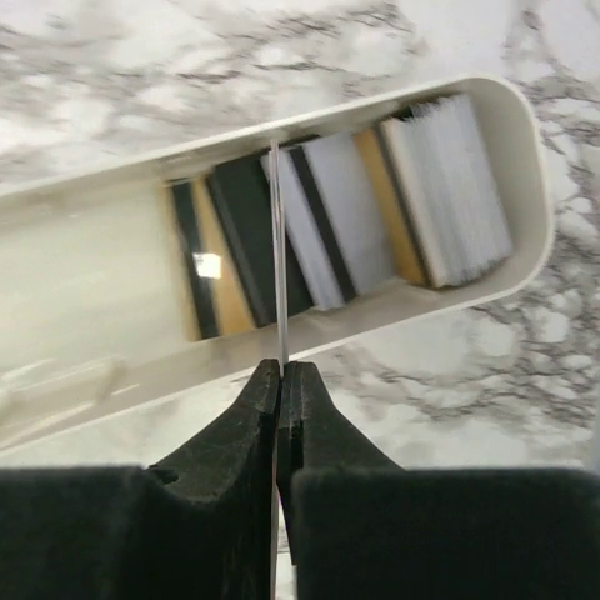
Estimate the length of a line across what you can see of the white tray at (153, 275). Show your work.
Physical span ≈ 12.8 cm
Opposite edges: (126, 162), (182, 391)
Span in the image = √((182 − 126)² + (391 − 162)²) = 236 px
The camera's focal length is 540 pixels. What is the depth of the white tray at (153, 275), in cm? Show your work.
Distance = focal length × physical span ÷ span in the image = 540 × 12.8 ÷ 236 = 29.3 cm
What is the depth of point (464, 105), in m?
0.257
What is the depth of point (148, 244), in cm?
29.0
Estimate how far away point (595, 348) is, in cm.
36.9
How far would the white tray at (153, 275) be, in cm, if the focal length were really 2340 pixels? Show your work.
Distance = focal length × physical span ÷ span in the image = 2340 × 12.8 ÷ 236 = 126.9 cm
